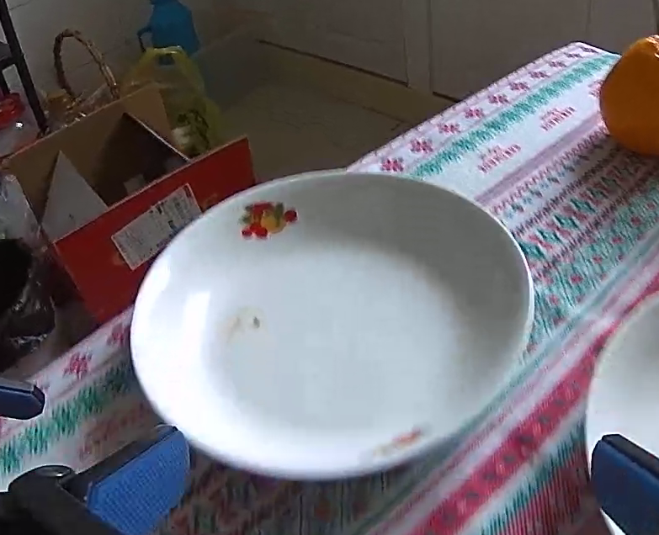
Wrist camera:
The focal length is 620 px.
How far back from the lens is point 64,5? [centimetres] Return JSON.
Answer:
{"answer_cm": 150.2}
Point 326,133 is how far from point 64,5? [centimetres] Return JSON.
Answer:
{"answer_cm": 82.2}
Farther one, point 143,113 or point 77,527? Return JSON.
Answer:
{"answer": "point 143,113"}
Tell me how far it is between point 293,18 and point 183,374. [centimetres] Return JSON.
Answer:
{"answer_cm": 152.1}
